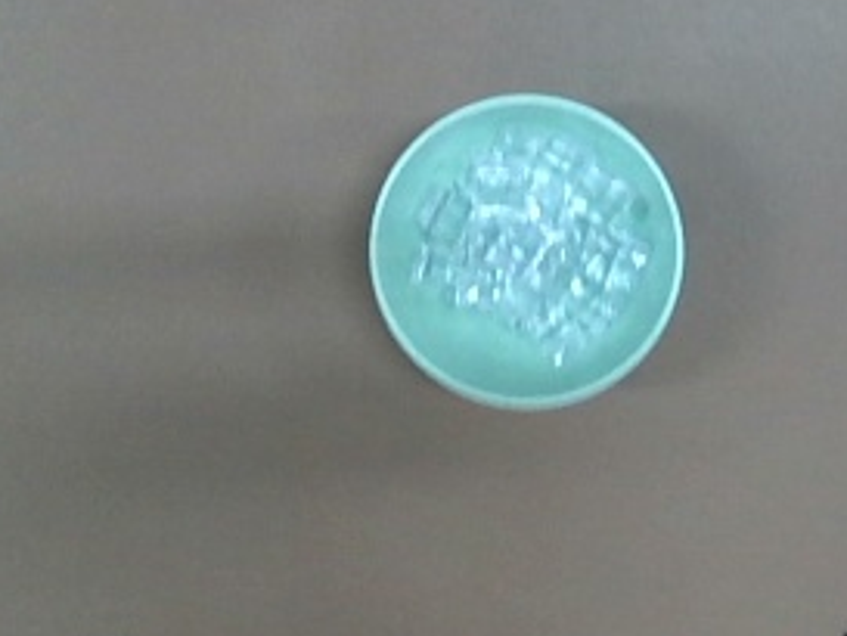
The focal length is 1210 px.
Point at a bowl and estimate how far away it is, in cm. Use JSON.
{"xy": [528, 252], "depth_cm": 54.3}
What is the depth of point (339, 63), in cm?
55.9
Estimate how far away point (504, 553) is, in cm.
58.7
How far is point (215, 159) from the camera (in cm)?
56.5
